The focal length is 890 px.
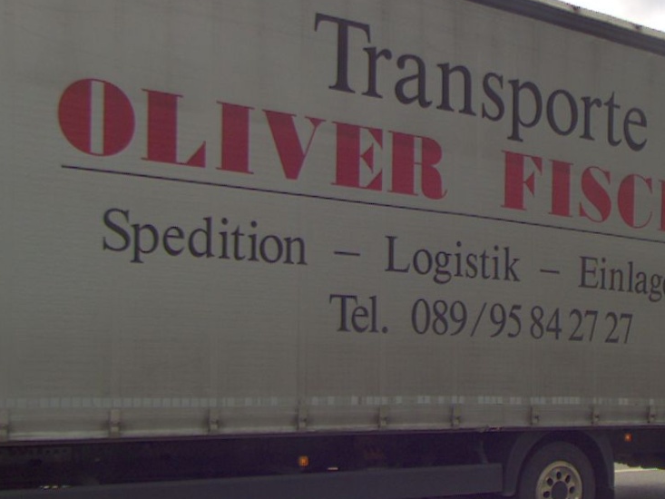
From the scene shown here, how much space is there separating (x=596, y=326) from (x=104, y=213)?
375 cm

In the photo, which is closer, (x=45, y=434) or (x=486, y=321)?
(x=45, y=434)

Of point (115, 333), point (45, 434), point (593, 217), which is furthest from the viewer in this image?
point (593, 217)

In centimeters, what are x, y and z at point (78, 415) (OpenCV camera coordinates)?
(-142, 90, 511)

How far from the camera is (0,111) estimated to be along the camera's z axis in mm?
5218

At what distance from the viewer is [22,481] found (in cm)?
495

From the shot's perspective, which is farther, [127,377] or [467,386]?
[467,386]

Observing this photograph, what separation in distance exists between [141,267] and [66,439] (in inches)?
44.7

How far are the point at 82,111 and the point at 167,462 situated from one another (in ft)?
6.61

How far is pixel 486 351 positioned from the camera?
20.7 feet

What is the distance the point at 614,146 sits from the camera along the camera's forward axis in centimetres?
694

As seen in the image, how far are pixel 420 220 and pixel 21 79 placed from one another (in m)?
2.56

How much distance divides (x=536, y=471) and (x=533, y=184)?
2.02 m

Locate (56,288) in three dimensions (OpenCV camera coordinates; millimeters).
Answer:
(-1556, 225, 5229)

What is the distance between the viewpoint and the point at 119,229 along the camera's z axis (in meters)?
5.64

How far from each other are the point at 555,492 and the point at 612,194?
3.09 m

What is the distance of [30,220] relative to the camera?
5.20 meters

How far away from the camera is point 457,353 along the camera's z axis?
6165 mm

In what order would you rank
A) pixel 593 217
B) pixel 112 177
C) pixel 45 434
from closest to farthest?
1. pixel 45 434
2. pixel 112 177
3. pixel 593 217

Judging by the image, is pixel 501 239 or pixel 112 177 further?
pixel 501 239

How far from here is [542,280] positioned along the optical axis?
653 centimetres

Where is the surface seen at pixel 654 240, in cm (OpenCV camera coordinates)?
(261, -7, 709)

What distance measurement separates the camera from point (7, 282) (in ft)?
16.7
